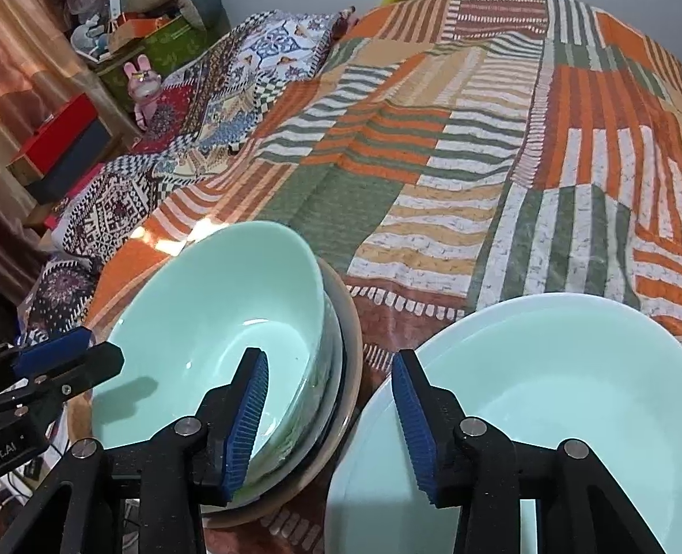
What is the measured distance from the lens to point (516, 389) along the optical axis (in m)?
0.141

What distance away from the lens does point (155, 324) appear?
18.6cm

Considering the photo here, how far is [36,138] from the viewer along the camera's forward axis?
603 millimetres

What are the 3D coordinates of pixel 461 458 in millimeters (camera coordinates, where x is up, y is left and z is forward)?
(-41, -28, 70)

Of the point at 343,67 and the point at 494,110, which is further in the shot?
the point at 343,67

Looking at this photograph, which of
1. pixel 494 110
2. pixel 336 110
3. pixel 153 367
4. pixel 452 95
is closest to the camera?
pixel 153 367

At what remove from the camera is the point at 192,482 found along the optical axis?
61 millimetres

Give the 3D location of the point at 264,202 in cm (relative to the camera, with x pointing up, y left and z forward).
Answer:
(6.5, 6.7, 30.3)

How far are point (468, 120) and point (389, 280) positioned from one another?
19.6cm

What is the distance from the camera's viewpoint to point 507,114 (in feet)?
0.956

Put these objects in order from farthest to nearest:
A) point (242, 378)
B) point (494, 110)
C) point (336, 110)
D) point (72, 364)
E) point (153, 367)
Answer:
point (336, 110)
point (494, 110)
point (153, 367)
point (72, 364)
point (242, 378)

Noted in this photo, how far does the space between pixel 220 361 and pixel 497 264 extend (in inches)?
6.47

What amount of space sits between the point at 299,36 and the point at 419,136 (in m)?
0.488

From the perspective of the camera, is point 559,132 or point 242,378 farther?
point 559,132

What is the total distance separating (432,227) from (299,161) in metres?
0.160

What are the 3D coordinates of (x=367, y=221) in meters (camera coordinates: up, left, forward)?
(0.041, -0.020, 0.258)

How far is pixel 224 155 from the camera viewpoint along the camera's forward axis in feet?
1.758

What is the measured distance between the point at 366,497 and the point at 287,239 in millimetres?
117

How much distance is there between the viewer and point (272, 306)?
18.1cm

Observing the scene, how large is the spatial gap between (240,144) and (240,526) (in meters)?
0.515

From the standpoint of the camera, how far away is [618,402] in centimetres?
12.0

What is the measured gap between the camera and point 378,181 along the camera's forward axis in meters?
0.283

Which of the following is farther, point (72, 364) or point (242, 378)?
point (72, 364)
